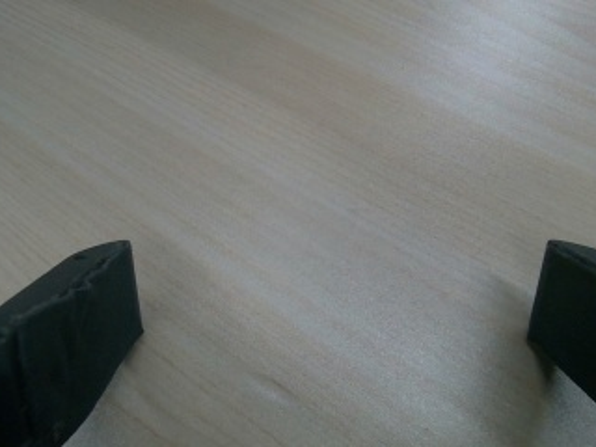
distance camera to point column 429, row 289: 4 in
point column 429, row 270 observed depth: 4 in
point column 429, row 270 distance from point column 237, row 77: 3 in
distance camera to point column 218, row 291: 4 in
point column 429, row 289 → point column 218, row 291 length: 2 in
point column 330, row 88 depth: 5 in
nearer of point column 390, row 40 and point column 252, row 157: point column 252, row 157
